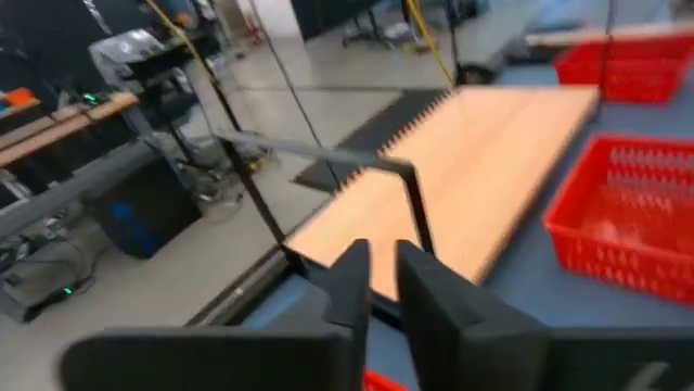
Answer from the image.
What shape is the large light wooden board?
A flat rectangle
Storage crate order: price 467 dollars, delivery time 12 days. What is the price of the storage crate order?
The price is 467 dollars.
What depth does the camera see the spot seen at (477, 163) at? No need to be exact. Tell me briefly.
It's roughly 16 inches from the lens.
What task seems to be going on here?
It isn't clear, but the gripper is held over a work surface with baskets on it, perhaps for moving items.
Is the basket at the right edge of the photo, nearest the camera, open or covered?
It is open at the top.
